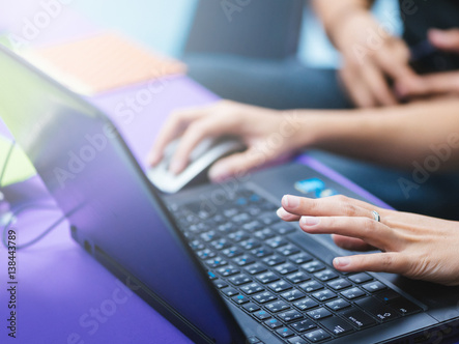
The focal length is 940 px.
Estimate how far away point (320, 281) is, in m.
0.70
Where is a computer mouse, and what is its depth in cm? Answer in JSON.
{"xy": [195, 166], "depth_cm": 86.6}
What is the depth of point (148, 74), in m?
1.08
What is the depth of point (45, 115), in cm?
64.3
